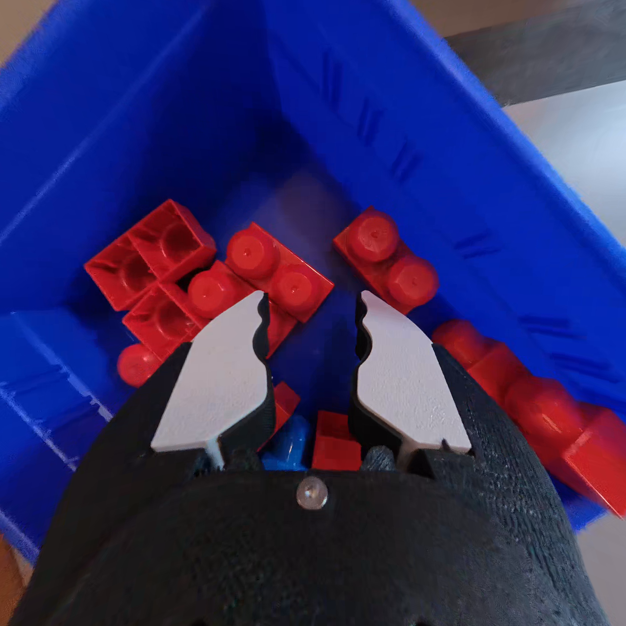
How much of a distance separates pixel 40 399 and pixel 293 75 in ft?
0.645

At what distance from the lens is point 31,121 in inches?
3.54

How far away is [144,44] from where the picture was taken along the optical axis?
9.5cm

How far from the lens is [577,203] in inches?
2.88

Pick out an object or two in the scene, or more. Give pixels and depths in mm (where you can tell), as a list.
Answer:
- blue block (288, 447): 161 mm
- two-stud block (277, 270)
- upturned blocks (148, 260): 146 mm
- blue bin (169, 117): 121 mm
- red block (333, 444): 156 mm

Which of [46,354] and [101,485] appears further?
[46,354]

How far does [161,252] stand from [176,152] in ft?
0.184

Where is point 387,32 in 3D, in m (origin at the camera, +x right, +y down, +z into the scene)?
(0.022, -0.083, 0.078)

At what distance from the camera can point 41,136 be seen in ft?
0.311

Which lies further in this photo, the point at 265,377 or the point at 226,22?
the point at 226,22

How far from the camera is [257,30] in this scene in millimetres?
117

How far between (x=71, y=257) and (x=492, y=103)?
0.195 meters

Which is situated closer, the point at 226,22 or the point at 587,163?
the point at 226,22

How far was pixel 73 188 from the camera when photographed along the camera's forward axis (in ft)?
0.380

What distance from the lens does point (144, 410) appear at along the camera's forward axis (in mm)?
69

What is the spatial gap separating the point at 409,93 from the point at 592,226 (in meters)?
0.068

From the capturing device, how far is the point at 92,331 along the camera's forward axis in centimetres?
17.2

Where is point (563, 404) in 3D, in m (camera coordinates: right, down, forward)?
(0.115, 0.042, 0.121)
